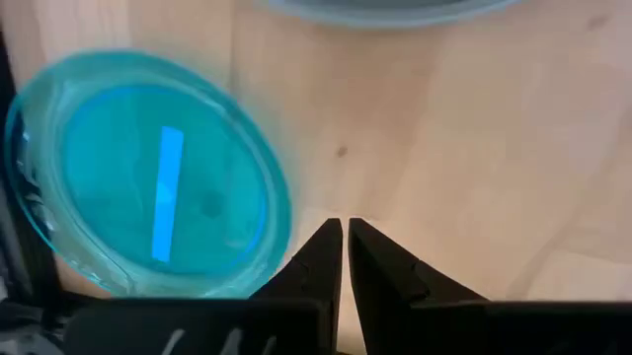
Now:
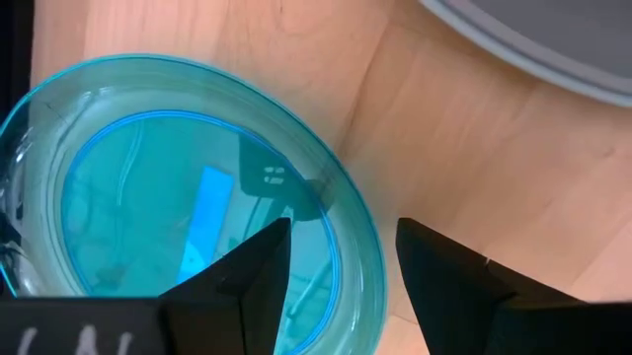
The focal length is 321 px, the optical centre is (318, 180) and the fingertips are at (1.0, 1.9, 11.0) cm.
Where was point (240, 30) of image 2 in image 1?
[143, 19]
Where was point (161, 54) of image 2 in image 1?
[96, 48]
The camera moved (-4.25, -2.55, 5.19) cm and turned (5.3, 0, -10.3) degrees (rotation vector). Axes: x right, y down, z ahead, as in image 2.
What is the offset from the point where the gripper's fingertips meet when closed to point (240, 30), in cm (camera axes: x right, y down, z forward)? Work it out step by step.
Same point in image 1: (143, 19)
Lens distortion: small
With the camera's turn undone = (143, 19) rotated by (-5.3, 0, 10.3) degrees = (178, 28)
Disparity in x = 178 - 240 = -62 px
Pixels from centre = 178 - 318 = -140 px
Depth = (focal length * move right - pixels from centre * move ahead) / disparity = (321 * (-4.25) - (-140) * 5.19) / (-62) = (-1364.25 - (-726.6)) / (-62) = -637.65 / (-62) = 10.3 cm
Right of the camera = (x - centre x) * depth / focal length = (240 - 318) * 10.3 / 321 = -2.5 cm
Down from the camera = (y - centre y) * depth / focal length = (30 - 180) * 10.3 / 321 = -4.8 cm
From the fingertips = (right, down, depth) - fingertips = (-2.5, -4.8, 10.3) - (1.0, 1.9, 11.0) = (-3.5, -6.7, -0.7) cm
Between the fingers? no
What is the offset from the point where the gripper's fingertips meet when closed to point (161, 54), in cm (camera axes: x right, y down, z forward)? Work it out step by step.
Same point in image 1: (96, 48)
Lens distortion: small
With the camera's turn undone = (96, 48) rotated by (-5.3, 0, 10.3) degrees = (128, 46)
Disparity in x = 128 - 161 = -33 px
Pixels from centre = 128 - 318 = -190 px
Depth = (focal length * move right - pixels from centre * move ahead) / disparity = (321 * (-4.25) - (-190) * 5.19) / (-33) = (-1364.25 - (-986.1)) / (-33) = -378.15 / (-33) = 11.5 cm
Right of the camera = (x - centre x) * depth / focal length = (161 - 318) * 11.5 / 321 = -5.6 cm
Down from the camera = (y - centre y) * depth / focal length = (54 - 180) * 11.5 / 321 = -4.5 cm
From the fingertips = (right, down, depth) - fingertips = (-5.6, -4.5, 11.5) - (1.0, 1.9, 11.0) = (-6.6, -6.4, 0.5) cm
Between the fingers? no
